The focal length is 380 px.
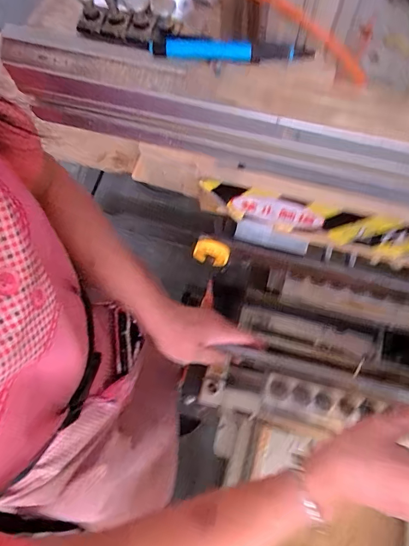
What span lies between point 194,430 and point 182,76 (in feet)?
3.883

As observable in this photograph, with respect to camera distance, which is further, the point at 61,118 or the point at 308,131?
the point at 61,118

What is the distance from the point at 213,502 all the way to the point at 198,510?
0.044 feet

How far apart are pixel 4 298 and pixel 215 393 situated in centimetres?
32.0

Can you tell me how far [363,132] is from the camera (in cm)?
28.1

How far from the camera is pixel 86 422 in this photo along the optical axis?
0.486 meters

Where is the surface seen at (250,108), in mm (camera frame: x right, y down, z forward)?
(35, -126, 283)

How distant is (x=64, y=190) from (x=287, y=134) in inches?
10.05

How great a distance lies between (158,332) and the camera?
0.453 metres

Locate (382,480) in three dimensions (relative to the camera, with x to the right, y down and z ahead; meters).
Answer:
(0.141, 0.162, 0.305)

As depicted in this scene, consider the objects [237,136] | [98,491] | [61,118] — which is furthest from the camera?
[98,491]

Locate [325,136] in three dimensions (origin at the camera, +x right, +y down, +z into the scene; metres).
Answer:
(0.096, -0.108, 0.291)

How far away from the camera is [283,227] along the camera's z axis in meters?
0.460

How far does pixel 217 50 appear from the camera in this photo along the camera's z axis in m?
0.280

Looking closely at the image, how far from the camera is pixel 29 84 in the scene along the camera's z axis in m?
0.317

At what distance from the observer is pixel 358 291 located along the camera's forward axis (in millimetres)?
603

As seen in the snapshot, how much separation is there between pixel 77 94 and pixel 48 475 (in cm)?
42.6

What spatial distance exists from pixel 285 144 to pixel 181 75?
0.331 feet

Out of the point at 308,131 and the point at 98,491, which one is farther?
the point at 98,491

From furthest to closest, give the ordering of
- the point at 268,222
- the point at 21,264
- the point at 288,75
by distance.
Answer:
1. the point at 268,222
2. the point at 288,75
3. the point at 21,264

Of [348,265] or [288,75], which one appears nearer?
[288,75]

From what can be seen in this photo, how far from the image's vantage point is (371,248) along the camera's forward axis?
451 mm

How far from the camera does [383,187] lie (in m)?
0.341
